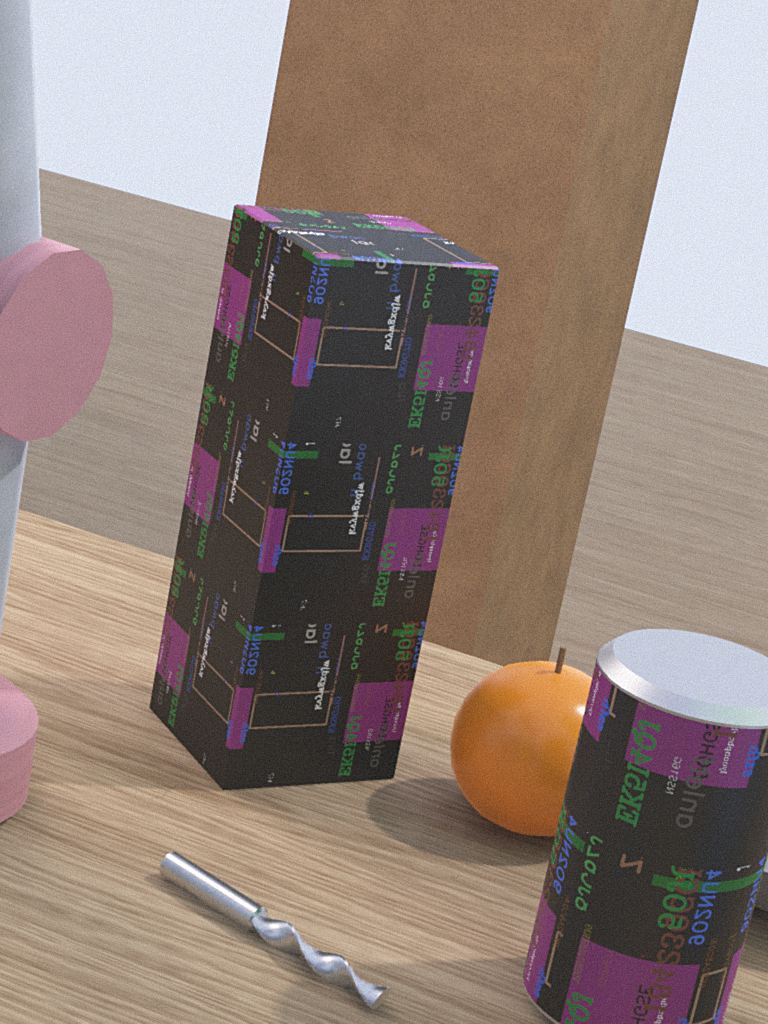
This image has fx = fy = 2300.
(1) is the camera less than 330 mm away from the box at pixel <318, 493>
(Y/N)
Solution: N
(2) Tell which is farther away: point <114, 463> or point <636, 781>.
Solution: point <114, 463>
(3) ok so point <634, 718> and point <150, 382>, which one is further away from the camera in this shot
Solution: point <150, 382>
